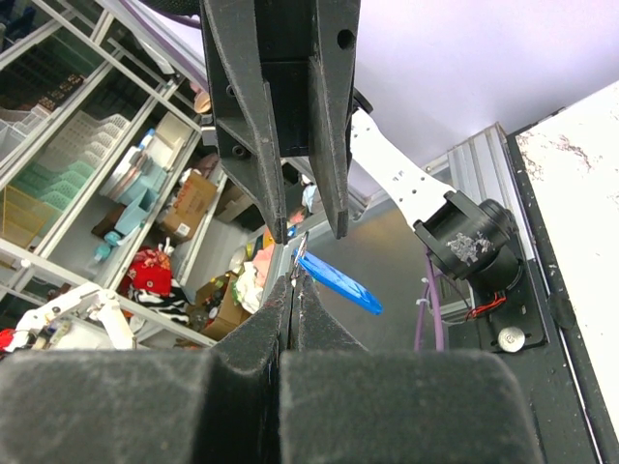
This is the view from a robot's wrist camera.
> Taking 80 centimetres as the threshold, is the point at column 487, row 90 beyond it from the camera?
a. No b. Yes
a.
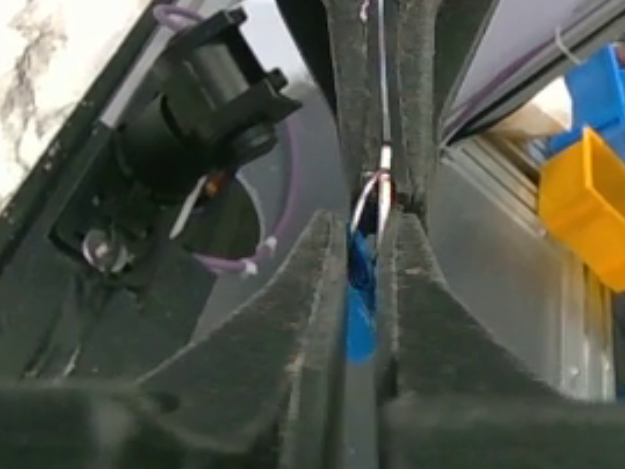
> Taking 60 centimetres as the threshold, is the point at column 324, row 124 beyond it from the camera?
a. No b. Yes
b.
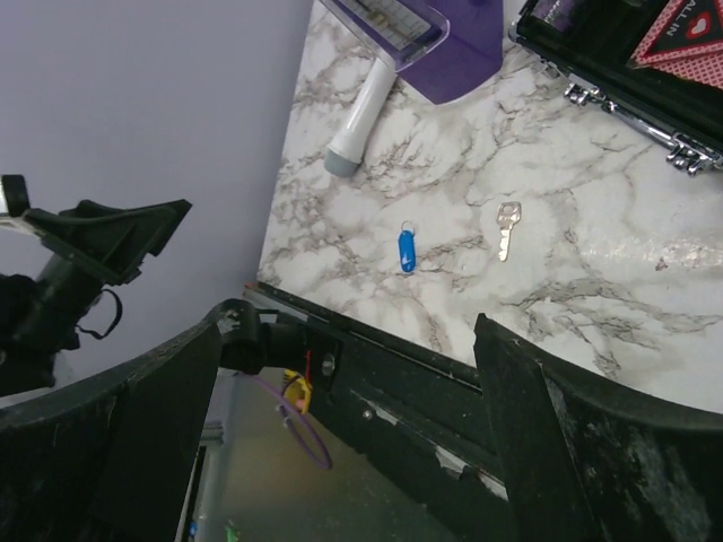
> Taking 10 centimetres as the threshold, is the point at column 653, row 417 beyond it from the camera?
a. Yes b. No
b.
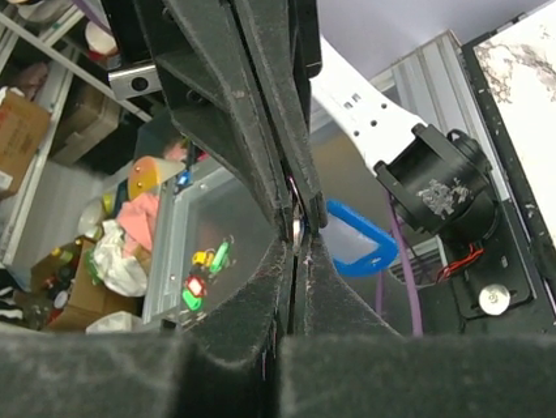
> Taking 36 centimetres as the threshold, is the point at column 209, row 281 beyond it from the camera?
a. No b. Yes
b.
